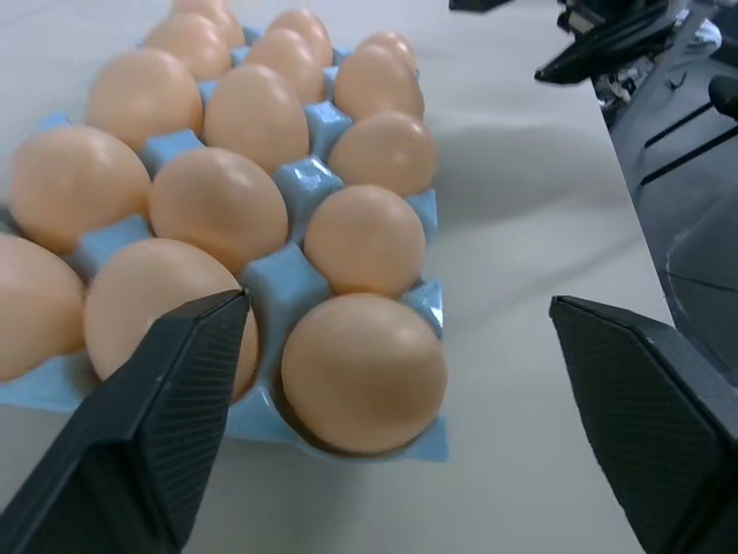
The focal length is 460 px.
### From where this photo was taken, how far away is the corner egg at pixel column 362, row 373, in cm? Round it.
11 cm

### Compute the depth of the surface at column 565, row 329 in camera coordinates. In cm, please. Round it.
10 cm

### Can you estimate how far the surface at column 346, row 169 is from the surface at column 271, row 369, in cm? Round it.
9 cm

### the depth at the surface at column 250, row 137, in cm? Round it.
17 cm

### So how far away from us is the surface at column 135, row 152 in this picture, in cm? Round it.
17 cm

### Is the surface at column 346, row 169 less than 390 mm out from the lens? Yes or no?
Yes

